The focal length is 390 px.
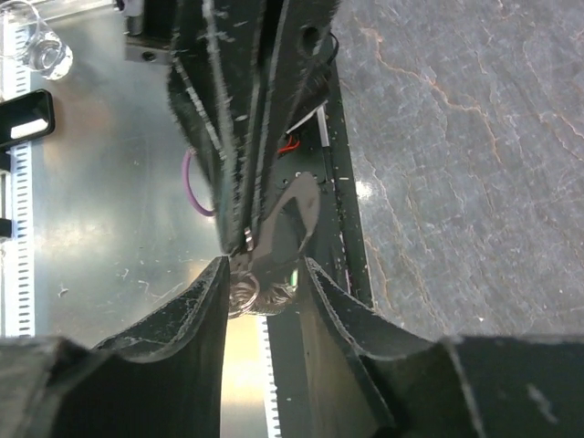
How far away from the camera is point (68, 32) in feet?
2.059

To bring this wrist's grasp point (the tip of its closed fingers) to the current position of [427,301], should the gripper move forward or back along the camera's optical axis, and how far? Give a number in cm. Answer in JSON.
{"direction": "forward", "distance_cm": 35.2}

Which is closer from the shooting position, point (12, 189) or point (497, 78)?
point (497, 78)

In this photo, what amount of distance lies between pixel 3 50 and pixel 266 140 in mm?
735

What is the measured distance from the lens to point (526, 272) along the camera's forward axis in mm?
492

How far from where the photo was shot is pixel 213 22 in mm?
117

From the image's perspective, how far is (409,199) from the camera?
0.522 metres

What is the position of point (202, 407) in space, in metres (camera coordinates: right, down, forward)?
(-0.024, 0.049, 0.101)

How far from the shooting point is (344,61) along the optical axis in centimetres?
56.1

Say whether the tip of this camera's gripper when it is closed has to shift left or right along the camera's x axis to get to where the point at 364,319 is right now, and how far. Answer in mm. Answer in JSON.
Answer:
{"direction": "right", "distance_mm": 27}

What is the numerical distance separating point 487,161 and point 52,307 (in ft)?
2.104

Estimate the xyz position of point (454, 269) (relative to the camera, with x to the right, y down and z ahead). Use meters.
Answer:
(0.203, 0.063, 0.503)

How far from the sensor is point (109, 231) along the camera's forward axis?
0.566 m

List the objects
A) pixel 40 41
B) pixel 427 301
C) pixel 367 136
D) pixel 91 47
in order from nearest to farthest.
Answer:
pixel 427 301 < pixel 367 136 < pixel 40 41 < pixel 91 47

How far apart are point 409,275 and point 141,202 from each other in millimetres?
386

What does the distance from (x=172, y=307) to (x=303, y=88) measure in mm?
88

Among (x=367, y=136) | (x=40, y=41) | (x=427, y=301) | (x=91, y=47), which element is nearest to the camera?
(x=427, y=301)

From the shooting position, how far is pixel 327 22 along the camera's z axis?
0.129 meters

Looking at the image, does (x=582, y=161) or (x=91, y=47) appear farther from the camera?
(x=91, y=47)

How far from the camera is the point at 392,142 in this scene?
0.535 m

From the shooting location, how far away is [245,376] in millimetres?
514

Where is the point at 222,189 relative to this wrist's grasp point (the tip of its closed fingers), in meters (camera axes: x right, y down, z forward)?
(-0.016, -0.029, 0.002)

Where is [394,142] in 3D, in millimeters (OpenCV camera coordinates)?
(136, -102, 535)

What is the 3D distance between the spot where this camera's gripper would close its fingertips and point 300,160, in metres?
0.409

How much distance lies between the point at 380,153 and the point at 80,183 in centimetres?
44.7

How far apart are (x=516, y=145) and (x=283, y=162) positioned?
0.300 m

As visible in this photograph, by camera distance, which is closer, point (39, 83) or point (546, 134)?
point (546, 134)
